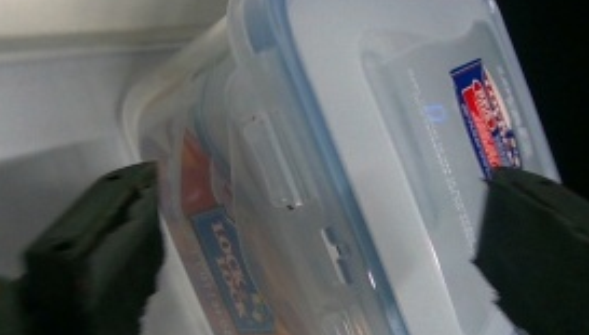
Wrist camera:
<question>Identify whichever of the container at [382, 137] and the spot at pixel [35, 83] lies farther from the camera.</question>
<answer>The spot at pixel [35, 83].</answer>
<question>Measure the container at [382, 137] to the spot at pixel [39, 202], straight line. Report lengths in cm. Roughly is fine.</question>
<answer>About 8 centimetres.</answer>
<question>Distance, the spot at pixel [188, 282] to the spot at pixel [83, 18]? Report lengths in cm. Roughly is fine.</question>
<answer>About 8 centimetres.</answer>
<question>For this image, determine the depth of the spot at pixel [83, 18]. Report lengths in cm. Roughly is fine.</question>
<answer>About 12 centimetres.</answer>
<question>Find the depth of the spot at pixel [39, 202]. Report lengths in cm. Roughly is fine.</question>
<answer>About 11 centimetres.</answer>
